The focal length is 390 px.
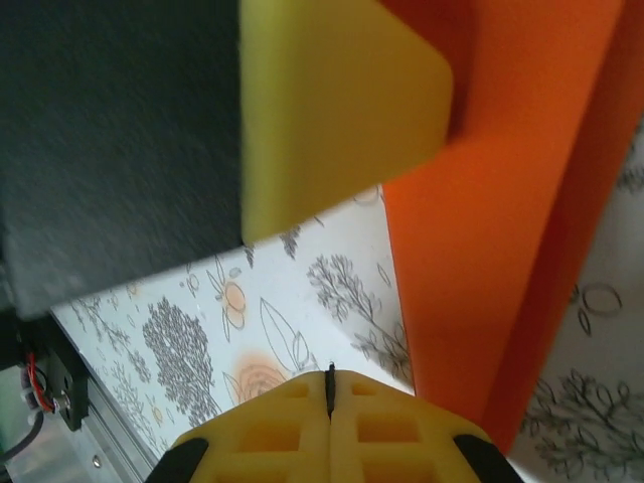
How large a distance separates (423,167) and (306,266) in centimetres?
4.7

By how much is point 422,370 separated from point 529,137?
0.176 feet

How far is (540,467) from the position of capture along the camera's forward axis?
82mm

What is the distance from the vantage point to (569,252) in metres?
0.067

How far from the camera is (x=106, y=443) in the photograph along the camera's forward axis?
0.278m

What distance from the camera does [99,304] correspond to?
0.224 m

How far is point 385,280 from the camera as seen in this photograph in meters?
0.096

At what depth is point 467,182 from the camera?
0.239 ft

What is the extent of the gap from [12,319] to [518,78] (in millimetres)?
363

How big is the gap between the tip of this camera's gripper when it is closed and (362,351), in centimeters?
1.6

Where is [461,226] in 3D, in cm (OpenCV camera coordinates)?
(2.6, -0.3, 7.5)

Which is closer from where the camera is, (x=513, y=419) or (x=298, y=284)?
(x=513, y=419)

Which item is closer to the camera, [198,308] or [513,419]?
[513,419]

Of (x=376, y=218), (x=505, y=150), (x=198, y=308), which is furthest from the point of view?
(x=198, y=308)

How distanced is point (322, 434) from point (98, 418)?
0.291 metres

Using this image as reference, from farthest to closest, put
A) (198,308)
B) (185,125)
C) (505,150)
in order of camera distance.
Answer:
(198,308) → (505,150) → (185,125)

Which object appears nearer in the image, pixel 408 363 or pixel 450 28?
pixel 450 28

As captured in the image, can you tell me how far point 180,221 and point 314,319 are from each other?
73 millimetres

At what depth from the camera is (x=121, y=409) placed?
0.244 m

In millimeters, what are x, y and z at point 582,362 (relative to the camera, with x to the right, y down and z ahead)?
(48, 23, 72)

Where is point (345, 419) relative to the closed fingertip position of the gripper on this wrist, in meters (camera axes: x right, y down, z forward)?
(0.002, -0.005, -0.026)

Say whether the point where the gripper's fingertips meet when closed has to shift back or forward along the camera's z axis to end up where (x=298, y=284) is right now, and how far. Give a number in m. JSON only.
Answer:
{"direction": "forward", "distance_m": 0.022}

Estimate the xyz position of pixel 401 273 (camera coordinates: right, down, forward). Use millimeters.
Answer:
(17, 7, 87)

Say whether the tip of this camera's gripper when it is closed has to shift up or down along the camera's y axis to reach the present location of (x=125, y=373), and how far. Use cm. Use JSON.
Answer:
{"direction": "down", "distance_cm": 4.0}

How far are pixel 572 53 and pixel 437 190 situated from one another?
3.0cm

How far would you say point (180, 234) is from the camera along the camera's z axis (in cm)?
4.8

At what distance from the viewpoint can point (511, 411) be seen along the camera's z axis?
8.0 centimetres
